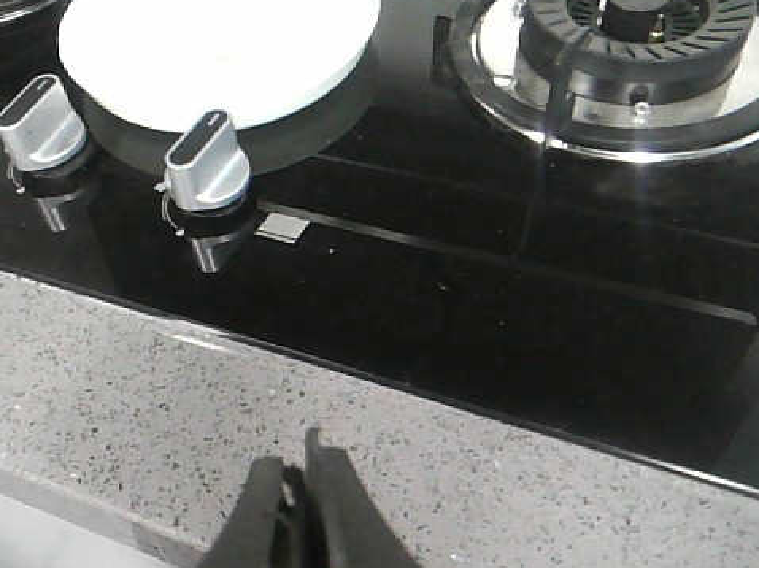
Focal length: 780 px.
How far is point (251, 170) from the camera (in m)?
0.40
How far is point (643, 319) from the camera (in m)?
0.32
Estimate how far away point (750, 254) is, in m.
0.34
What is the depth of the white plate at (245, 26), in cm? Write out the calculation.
Physical size ≈ 18.0 cm
Edges: (59, 34), (370, 34)
Size in the image = 370 - 59 = 311 px
Distance = focal length · physical size / size in the image = 780 · 18.0 / 311 = 45.1 cm
